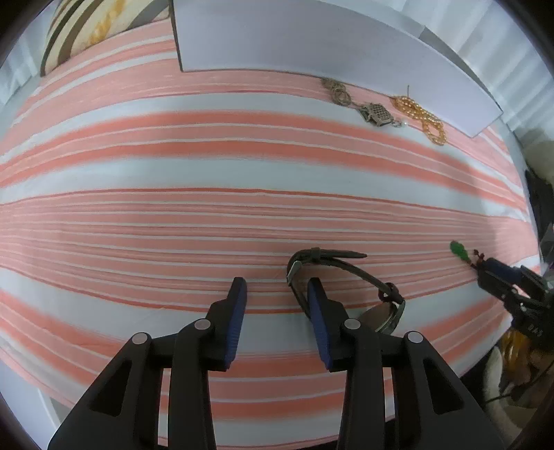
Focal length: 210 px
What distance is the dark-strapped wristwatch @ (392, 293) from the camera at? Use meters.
0.122 m

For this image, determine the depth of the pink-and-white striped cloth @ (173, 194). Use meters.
0.135 m

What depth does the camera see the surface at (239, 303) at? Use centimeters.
9.9 cm

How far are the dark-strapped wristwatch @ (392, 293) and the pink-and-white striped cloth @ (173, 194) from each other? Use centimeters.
16.2 cm

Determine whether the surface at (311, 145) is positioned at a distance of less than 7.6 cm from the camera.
no

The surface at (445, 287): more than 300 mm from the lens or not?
no

